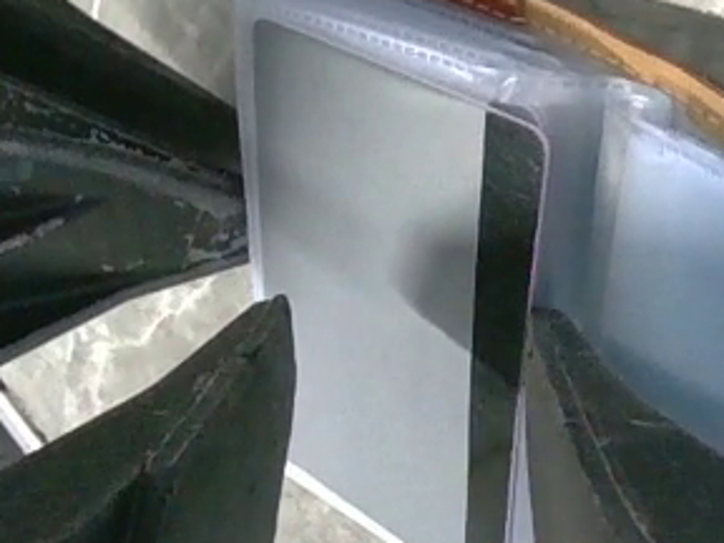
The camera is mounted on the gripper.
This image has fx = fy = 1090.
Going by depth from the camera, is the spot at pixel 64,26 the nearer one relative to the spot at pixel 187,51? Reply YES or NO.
YES.

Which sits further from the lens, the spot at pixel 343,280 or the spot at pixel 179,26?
The spot at pixel 179,26.

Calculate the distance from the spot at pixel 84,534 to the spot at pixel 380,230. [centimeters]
9.1 cm.

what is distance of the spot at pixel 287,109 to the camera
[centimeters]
16.4 cm.

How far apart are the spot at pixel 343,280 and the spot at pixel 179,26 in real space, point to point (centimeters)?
7.5 cm.

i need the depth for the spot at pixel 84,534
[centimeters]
7.5 cm.

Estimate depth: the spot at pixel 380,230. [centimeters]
16.0 cm.

